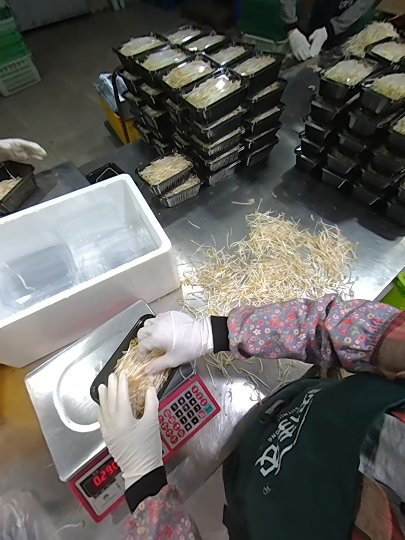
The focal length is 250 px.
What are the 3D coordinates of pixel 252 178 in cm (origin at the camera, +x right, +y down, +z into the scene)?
(20.3, -37.0, 100.1)

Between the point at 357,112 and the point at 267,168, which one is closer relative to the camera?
the point at 357,112

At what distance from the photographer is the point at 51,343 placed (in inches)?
24.85

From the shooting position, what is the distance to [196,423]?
527mm

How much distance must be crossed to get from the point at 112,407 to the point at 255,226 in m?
0.667

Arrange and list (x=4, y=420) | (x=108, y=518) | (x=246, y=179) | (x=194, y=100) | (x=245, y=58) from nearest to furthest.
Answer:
(x=108, y=518)
(x=4, y=420)
(x=194, y=100)
(x=245, y=58)
(x=246, y=179)

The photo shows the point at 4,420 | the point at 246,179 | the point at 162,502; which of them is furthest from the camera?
the point at 246,179

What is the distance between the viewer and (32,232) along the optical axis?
68.0 centimetres

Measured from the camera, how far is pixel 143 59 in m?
0.808

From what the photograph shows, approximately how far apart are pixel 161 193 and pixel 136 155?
38.3cm

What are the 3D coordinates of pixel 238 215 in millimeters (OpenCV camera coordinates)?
(129, -195, 893)

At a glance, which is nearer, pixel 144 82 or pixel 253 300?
pixel 253 300

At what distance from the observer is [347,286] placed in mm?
725

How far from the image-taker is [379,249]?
2.616 ft

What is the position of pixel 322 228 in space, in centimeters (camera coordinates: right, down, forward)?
(40.3, -14.0, 83.4)

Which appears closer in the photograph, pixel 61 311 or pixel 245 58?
pixel 61 311

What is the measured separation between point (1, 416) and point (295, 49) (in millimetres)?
2138

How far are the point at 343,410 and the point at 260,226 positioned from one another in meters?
0.642

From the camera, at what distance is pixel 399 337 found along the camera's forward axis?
0.282 metres

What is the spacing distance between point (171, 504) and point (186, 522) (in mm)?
28

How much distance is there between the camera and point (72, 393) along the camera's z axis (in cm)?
51.6

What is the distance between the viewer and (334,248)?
0.785m

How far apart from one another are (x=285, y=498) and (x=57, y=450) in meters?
0.413
